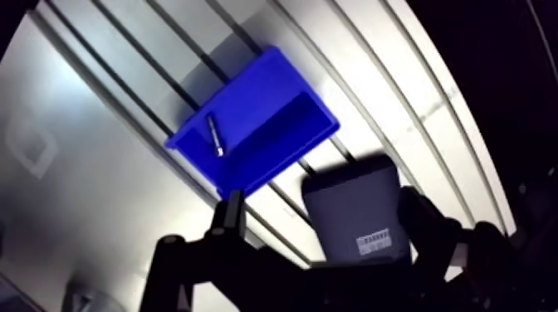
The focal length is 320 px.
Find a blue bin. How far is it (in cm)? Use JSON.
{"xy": [274, 118], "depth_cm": 37.5}
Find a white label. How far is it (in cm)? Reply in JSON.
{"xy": [374, 241], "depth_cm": 44.8}
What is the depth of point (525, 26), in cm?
102.7
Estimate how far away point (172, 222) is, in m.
0.435
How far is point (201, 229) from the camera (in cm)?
43.8
